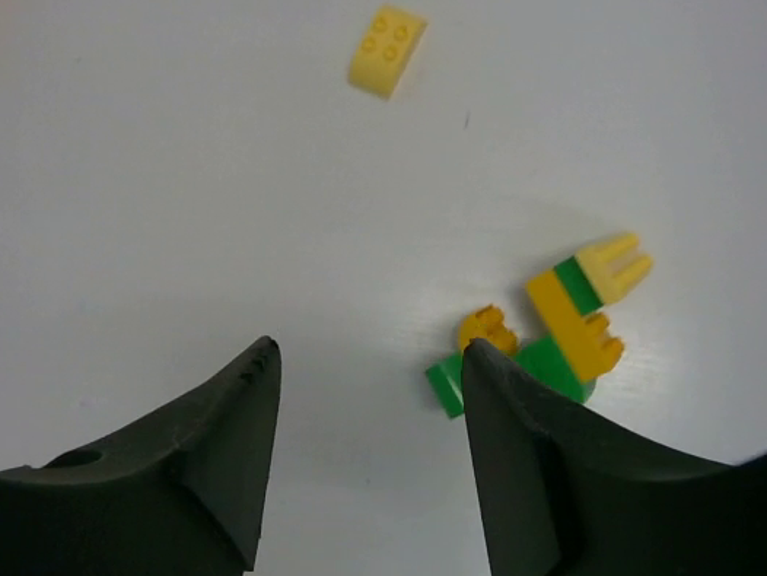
Which horizontal direction in the camera image points from the pale yellow block at x=391, y=38 toward the green brick at x=540, y=357: right or left?
right

Split the photo with one vertical cut so the pale yellow block at x=391, y=38 and the green brick at x=540, y=357 land in different parts: is the green brick at x=540, y=357 in the right or left part?
right

Which side of the photo, top or bottom, should a crop start from so that the green brick at x=540, y=357 disappears before the pale yellow block at x=391, y=38?
bottom

